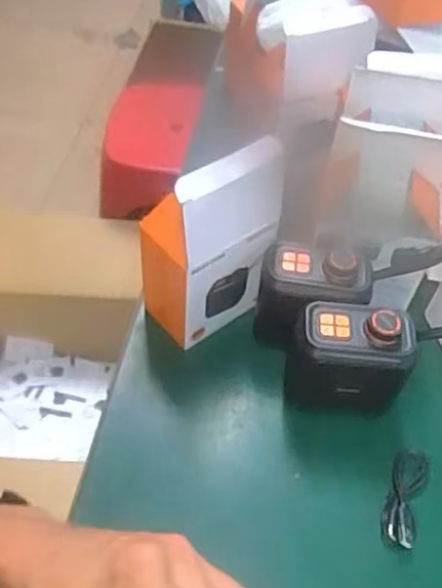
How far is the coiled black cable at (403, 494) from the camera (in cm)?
47.4
